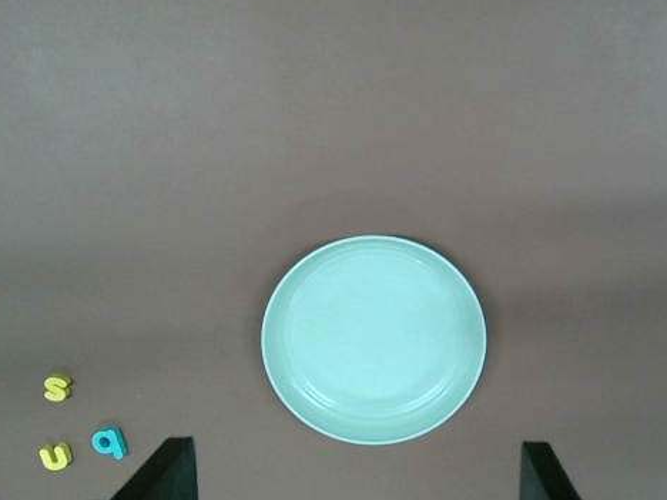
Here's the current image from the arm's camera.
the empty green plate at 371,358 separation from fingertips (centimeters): 35
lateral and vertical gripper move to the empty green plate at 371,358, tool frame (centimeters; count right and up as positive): (-1, -8)
